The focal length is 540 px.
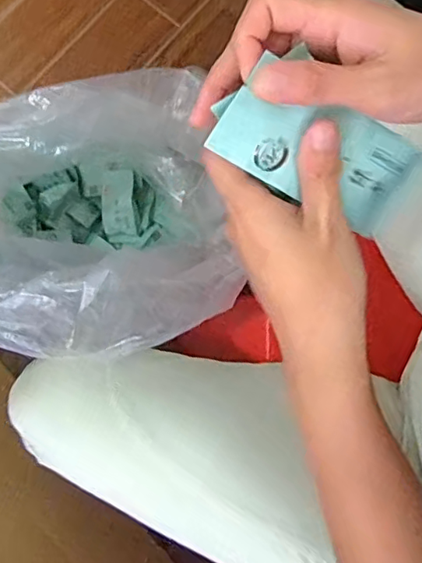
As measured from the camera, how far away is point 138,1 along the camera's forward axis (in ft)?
3.288

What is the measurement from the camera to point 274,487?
46.1cm

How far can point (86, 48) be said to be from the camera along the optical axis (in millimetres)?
975

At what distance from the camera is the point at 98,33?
38.29 inches

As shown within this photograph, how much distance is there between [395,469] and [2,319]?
12.21 inches

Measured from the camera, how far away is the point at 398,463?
0.956 ft

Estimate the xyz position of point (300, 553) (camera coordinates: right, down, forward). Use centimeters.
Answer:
(5.6, 18.4, 44.3)

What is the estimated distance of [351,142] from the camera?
28.4 cm

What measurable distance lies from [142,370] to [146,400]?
2.7cm

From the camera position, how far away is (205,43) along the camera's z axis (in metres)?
1.048

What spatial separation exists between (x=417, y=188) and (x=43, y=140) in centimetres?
36.1

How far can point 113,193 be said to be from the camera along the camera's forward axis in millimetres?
831

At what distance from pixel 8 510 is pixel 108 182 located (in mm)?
472

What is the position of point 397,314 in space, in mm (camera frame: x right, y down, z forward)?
(166, 23, 557)

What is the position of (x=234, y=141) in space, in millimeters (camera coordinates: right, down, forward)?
(10, -72, 268)

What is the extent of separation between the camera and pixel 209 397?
1.617 ft
